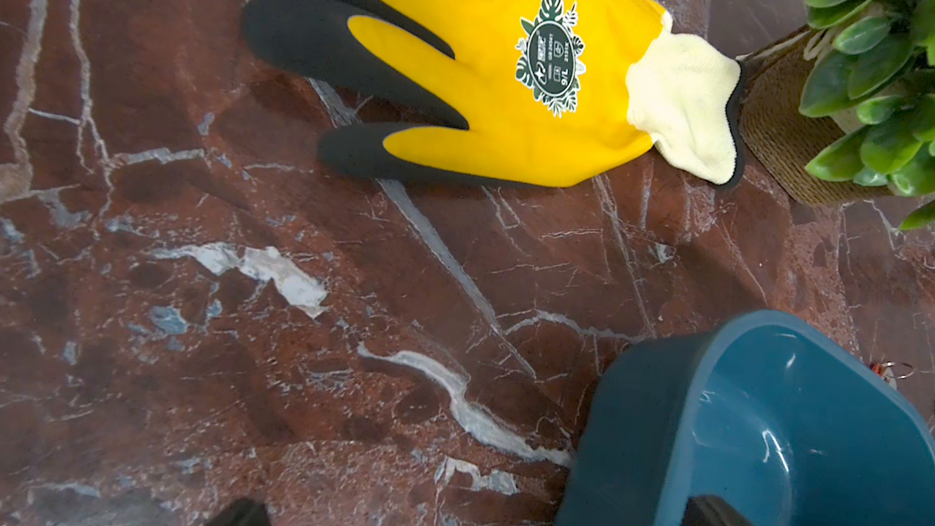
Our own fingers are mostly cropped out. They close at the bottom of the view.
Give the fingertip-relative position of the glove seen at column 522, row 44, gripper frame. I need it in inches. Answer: 0.8 inches to the right, 3.4 inches up and 5.4 inches forward in the gripper frame.
